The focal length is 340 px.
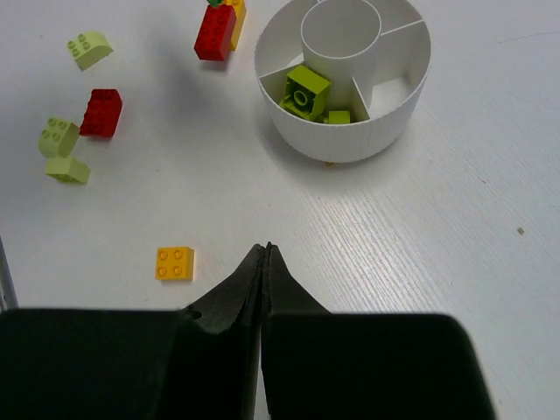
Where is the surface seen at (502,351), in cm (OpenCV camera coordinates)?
(18.9, 11.6, 28.8)

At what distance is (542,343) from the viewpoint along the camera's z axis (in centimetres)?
28.6

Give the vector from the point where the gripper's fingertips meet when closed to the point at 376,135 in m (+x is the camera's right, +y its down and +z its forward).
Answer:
(0.088, -0.084, 0.140)

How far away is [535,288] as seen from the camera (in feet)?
0.978

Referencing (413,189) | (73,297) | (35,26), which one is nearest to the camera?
(413,189)

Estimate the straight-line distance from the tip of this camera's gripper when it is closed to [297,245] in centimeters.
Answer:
19.4

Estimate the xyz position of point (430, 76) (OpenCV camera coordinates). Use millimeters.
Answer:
(165, -152, 373)

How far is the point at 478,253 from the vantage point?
31.3cm

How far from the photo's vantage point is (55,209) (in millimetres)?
398

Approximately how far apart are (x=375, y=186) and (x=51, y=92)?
439 mm

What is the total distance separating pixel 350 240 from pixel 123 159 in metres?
0.278

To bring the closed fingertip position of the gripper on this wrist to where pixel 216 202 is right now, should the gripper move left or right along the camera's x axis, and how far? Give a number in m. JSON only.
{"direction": "left", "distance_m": 0.062}

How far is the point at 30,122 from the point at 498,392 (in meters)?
0.597

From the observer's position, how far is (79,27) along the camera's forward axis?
481 mm

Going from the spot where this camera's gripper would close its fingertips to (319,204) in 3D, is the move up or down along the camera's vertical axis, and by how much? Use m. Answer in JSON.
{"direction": "up", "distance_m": 0.028}

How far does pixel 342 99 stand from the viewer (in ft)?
0.990

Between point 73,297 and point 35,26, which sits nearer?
point 73,297

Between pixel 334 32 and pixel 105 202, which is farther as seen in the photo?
pixel 105 202

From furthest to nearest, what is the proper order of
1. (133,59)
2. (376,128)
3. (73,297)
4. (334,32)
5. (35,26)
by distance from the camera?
(35,26) → (133,59) → (73,297) → (334,32) → (376,128)

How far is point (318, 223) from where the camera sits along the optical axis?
34.4 cm

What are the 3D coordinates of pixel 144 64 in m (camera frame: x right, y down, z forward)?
(-0.176, -0.196, 0.442)

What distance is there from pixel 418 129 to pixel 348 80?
121mm

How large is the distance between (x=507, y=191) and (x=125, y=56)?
48.0 centimetres

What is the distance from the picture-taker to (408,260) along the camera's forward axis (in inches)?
12.65

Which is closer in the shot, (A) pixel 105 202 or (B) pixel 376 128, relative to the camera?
(B) pixel 376 128

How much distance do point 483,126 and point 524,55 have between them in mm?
97

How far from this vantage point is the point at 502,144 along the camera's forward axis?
13.34 inches
